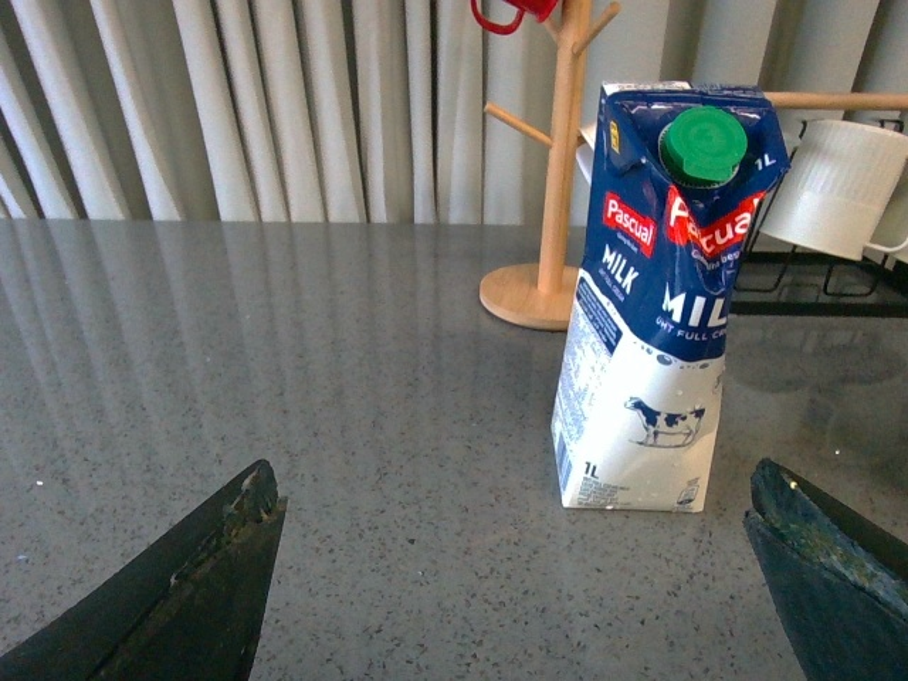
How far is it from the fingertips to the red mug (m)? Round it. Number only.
0.42
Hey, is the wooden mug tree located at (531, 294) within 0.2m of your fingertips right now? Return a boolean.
False
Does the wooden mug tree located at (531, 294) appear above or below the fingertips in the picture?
Above
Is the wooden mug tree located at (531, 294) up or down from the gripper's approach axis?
down
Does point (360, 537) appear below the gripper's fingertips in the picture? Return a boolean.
True
